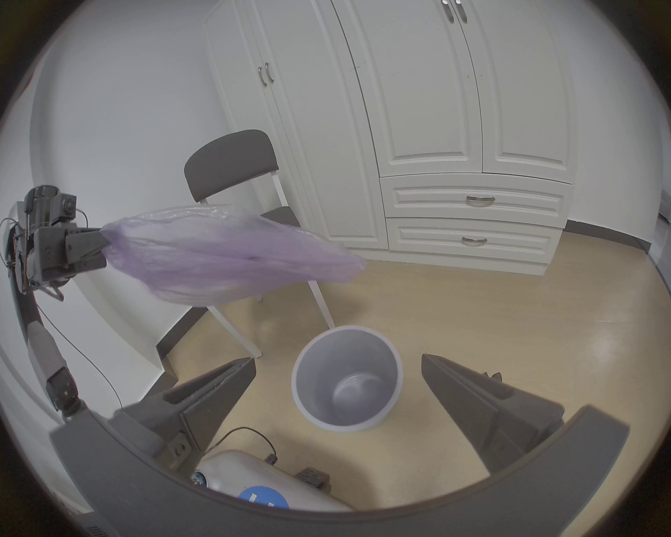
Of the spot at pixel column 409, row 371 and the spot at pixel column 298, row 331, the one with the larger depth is the spot at pixel column 298, row 331.
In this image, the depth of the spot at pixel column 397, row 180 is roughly 661 mm.
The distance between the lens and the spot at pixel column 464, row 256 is 730 mm.
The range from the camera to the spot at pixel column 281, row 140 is 754 mm.
